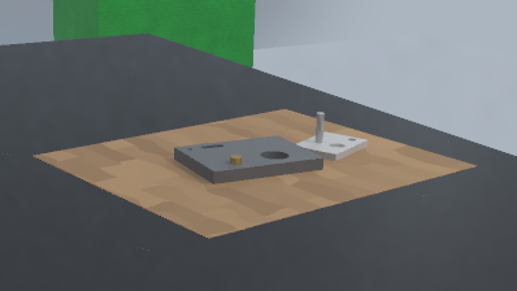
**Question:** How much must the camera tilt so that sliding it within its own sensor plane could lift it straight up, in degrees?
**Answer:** 16

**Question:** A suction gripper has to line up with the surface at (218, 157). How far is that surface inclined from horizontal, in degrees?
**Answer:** 0

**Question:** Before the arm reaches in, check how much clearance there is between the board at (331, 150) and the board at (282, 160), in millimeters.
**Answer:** 5

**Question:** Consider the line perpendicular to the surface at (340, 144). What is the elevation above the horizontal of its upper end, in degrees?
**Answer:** 89

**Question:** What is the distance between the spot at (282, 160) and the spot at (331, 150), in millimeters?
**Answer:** 90

